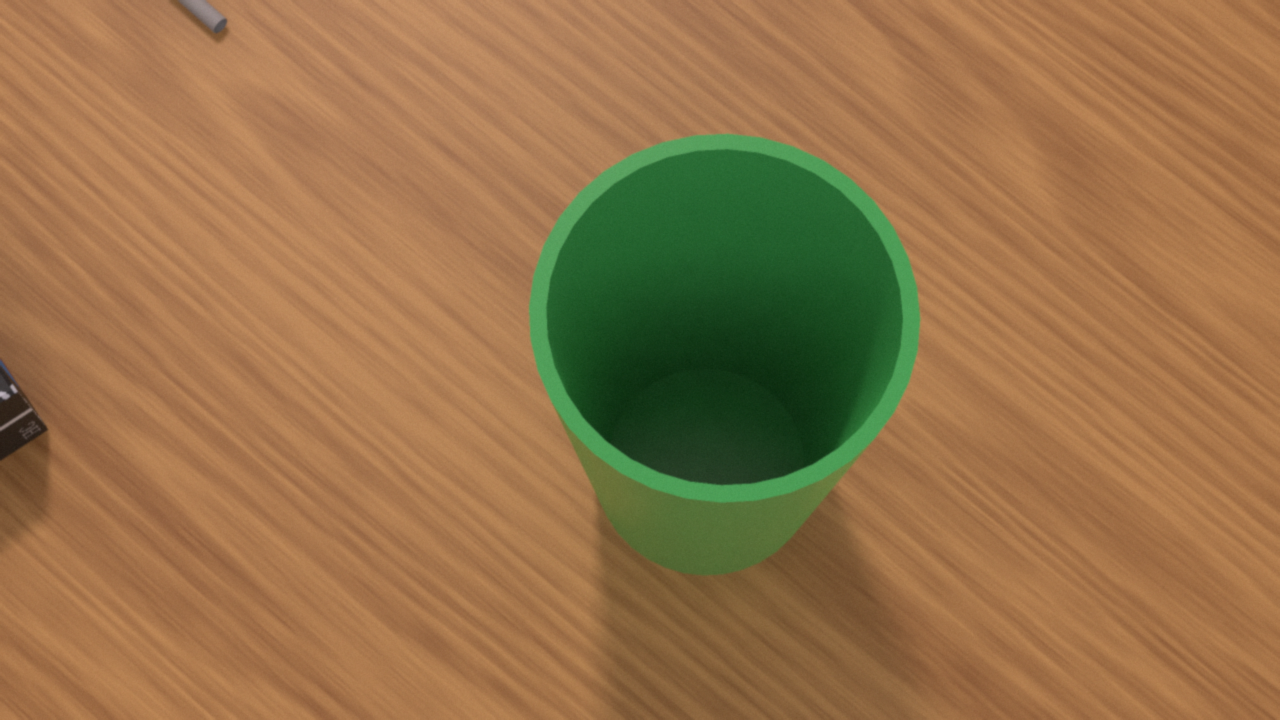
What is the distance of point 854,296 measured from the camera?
1.391 ft

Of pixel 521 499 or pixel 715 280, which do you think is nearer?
pixel 715 280

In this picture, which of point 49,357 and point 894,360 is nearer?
point 894,360

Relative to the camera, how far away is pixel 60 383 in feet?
1.619

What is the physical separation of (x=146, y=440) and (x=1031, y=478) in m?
0.190

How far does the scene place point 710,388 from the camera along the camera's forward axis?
49.0 centimetres

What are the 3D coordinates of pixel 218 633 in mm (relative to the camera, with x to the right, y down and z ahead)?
(-88, 57, 476)

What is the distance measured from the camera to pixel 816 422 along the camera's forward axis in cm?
47.1

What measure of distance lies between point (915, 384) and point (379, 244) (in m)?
0.122

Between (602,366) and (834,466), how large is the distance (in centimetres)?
8.3

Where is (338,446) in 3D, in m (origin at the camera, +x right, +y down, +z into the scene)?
(-0.065, 0.019, 0.490)

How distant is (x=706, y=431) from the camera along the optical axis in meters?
0.487

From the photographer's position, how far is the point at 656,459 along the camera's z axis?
0.485m

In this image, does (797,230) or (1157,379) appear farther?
(1157,379)

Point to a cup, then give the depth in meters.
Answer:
(721, 342), 0.479 meters

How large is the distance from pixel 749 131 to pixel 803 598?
0.107 meters

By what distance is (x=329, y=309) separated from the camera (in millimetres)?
499

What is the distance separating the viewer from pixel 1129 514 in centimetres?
48.6
